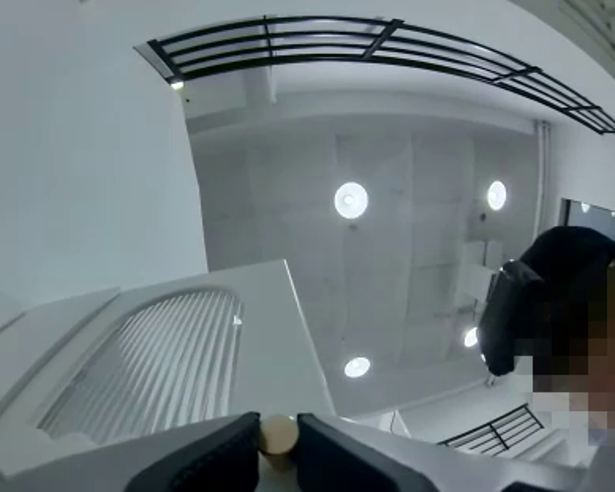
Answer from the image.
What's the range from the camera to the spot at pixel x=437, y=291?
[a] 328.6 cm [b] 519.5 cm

[b]

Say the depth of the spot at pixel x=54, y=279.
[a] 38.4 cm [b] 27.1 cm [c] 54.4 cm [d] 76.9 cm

[a]

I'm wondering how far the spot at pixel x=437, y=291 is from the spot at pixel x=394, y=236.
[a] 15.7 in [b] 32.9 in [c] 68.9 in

[c]

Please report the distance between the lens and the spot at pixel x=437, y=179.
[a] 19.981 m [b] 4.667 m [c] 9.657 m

[b]

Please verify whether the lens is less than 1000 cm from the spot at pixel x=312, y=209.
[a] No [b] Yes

[b]

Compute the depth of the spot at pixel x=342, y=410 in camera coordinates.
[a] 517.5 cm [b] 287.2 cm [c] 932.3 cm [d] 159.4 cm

[a]

